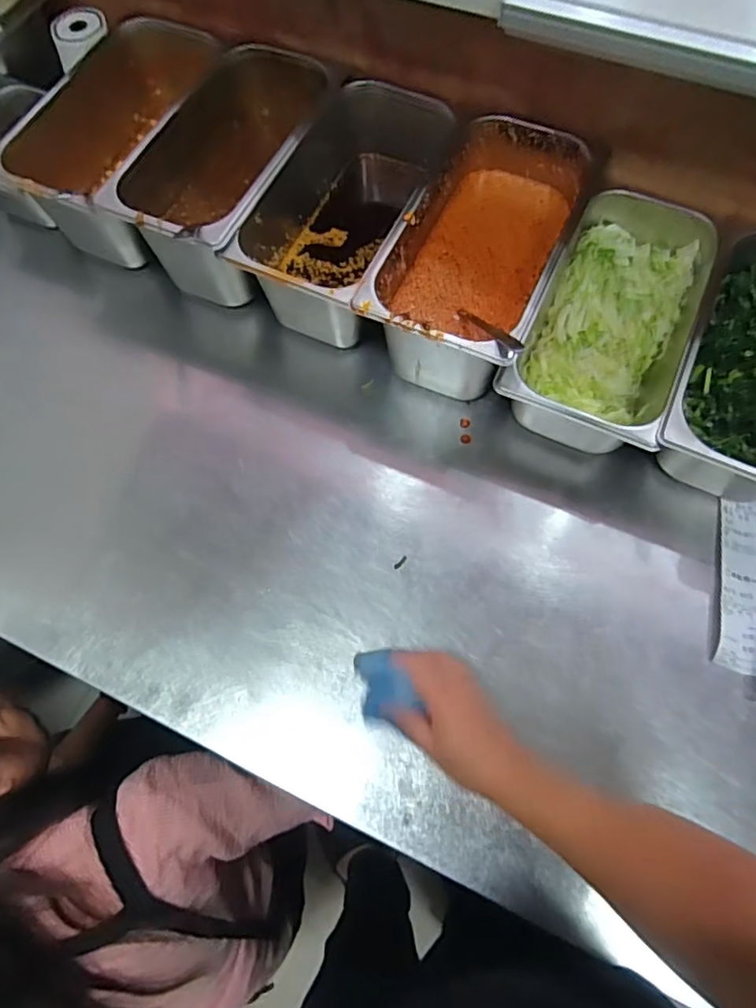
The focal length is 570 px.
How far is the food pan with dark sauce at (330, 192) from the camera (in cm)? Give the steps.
Opposite edges: (393, 85), (281, 326)
Real size ≈ 32.2 cm
Apparent size = √((393 − 281)² + (326 − 85)²) = 266 px
Depth = focal length × real size / apparent size = 570 × 32.2 / 266 = 69.0 cm
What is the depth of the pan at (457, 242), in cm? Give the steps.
Opposite edges: (538, 125), (409, 382)
Real size ≈ 33.2 cm
Apparent size = √((538 − 409)² + (382 − 125)²) = 288 px
Depth = focal length × real size / apparent size = 570 × 33.2 / 288 = 65.7 cm
